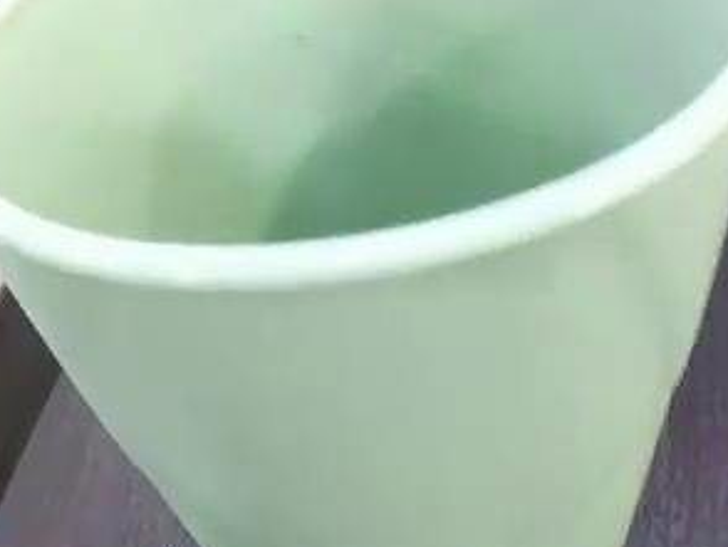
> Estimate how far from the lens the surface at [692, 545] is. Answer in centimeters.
Its depth is about 20.4 centimeters.
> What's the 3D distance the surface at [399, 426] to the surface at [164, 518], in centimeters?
I get 17.0 centimeters.
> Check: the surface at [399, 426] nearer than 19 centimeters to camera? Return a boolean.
true
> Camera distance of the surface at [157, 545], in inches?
Estimated at 8.9 inches.
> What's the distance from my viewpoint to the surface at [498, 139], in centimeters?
That's 14.0 centimeters.
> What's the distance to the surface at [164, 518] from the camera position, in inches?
Looks like 9.1 inches.
